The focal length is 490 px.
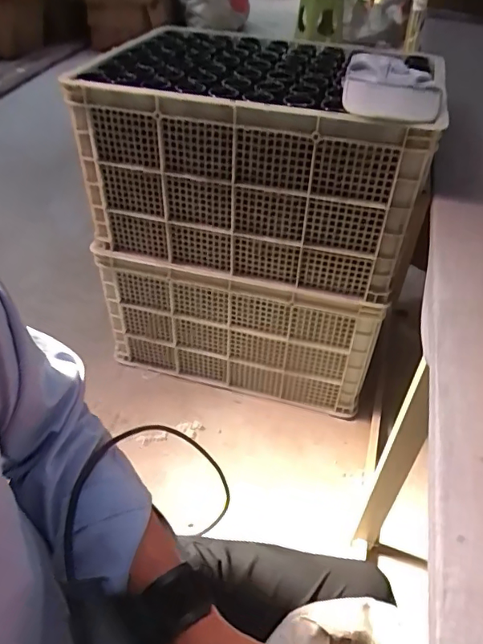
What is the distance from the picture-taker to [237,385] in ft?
4.83

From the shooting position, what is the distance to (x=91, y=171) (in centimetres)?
115.4

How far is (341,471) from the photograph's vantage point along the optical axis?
1291mm

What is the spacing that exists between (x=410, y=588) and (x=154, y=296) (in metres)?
0.94

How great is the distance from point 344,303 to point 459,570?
767 mm

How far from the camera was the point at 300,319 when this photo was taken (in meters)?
1.22

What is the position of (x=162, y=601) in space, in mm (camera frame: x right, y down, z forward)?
(-53, 186, 326)

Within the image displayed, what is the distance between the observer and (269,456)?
52.48 inches

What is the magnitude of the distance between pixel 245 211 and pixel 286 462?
2.214 ft

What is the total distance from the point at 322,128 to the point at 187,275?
0.51 m

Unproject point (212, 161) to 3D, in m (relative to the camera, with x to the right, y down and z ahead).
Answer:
(-0.062, -0.340, 1.035)

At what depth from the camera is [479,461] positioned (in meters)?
0.51

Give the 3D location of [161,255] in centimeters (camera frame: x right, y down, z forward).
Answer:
(-20.3, -16.8, 124.3)

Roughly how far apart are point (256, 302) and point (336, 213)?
31.4cm

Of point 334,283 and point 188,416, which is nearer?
point 334,283

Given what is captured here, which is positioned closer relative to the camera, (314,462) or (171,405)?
(314,462)

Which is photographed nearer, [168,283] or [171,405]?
[168,283]

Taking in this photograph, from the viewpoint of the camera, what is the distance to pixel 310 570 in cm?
59.2

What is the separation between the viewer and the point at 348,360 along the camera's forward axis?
4.215ft

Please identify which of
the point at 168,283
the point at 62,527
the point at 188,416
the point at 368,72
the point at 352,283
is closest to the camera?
the point at 62,527

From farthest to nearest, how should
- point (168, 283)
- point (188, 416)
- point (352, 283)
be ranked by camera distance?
point (188, 416) > point (168, 283) > point (352, 283)

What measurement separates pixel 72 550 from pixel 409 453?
803mm

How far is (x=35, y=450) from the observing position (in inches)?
14.29
